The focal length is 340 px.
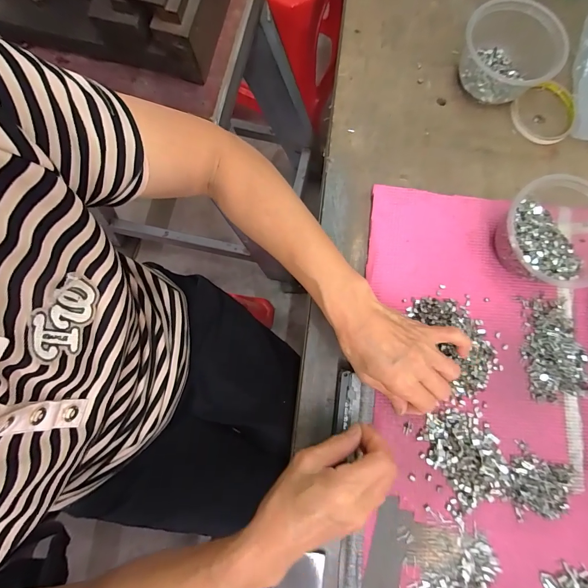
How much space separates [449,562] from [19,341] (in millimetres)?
416

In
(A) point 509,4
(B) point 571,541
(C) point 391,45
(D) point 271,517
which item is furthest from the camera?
(C) point 391,45

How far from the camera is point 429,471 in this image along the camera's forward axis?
13.63 inches

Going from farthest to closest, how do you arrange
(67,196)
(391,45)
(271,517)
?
1. (391,45)
2. (271,517)
3. (67,196)

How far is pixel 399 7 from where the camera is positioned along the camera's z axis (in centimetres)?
44.4

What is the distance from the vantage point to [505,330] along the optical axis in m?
0.369

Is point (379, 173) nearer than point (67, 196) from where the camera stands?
No

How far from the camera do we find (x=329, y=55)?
1.140m

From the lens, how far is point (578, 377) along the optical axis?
356 millimetres

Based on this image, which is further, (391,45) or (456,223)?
(391,45)

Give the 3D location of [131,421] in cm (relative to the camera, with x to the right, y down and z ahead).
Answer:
(-18.9, 14.9, 40.2)

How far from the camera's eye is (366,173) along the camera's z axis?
41.1 cm

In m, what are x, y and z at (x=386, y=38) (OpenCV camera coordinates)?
(0.124, -0.343, 0.436)

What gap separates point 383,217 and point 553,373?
0.818 ft

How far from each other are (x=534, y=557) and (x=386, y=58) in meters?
0.596

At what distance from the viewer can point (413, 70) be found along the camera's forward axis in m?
0.426

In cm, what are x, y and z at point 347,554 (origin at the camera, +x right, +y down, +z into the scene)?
(5.3, 25.8, 33.9)

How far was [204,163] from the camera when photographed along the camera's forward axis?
11.86 inches

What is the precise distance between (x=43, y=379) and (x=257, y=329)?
0.340 metres

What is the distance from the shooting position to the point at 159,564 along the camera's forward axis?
0.295m

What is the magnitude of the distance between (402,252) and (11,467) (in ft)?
1.268

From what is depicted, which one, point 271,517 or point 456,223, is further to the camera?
point 456,223

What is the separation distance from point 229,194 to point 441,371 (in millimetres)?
261
